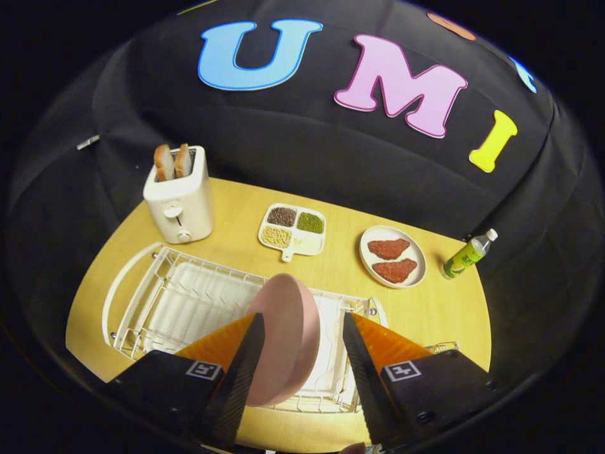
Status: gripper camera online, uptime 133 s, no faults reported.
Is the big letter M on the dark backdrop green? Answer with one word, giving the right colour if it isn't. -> Pink
i need the depth for the yellow table located at (443, 309)
Measure in m. -> 0.407 m
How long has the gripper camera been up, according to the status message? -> The gripper camera has been up for 133 s.
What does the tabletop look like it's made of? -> It looks like it's made of light-coloured wood.
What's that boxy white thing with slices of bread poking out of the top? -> It's a toaster.
